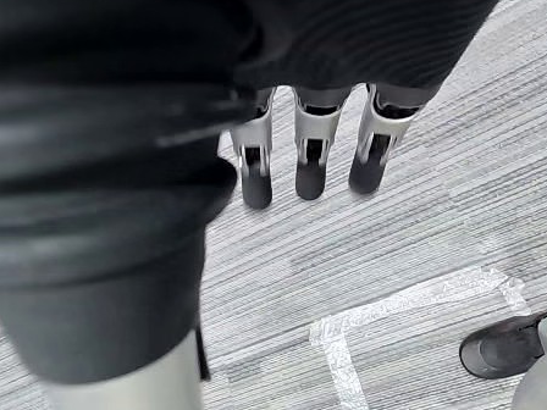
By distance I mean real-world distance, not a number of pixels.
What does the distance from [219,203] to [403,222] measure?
555mm

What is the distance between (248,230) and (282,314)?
0.166 metres

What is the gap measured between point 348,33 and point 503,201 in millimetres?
558

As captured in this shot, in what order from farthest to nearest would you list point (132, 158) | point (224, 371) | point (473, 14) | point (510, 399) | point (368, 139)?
point (224, 371), point (510, 399), point (368, 139), point (473, 14), point (132, 158)

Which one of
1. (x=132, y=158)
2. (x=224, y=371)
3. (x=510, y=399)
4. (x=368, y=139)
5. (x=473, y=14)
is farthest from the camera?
(x=224, y=371)

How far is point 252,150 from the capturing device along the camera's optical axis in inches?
5.77

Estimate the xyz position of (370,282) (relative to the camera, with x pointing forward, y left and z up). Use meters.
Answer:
(0.578, -0.154, -0.123)

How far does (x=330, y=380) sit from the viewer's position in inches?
22.80

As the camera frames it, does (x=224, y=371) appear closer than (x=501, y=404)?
No

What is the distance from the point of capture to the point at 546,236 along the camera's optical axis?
496mm

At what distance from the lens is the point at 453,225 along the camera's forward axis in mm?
544

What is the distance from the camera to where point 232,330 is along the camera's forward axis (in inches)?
26.18

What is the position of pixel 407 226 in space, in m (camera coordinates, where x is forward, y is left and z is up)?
(0.571, -0.209, -0.033)

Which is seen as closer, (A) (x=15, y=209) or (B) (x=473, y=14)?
(A) (x=15, y=209)

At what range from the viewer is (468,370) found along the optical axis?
0.503 meters

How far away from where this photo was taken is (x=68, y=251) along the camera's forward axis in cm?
4.7

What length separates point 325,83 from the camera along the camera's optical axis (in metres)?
0.085

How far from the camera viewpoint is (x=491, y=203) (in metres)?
0.529

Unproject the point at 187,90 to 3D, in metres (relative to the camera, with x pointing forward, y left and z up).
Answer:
(0.049, 0.011, 0.015)

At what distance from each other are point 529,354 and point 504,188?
225 millimetres

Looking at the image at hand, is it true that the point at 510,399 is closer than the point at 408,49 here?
No

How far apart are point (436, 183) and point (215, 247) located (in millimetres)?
409

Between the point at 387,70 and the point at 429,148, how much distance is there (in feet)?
1.787
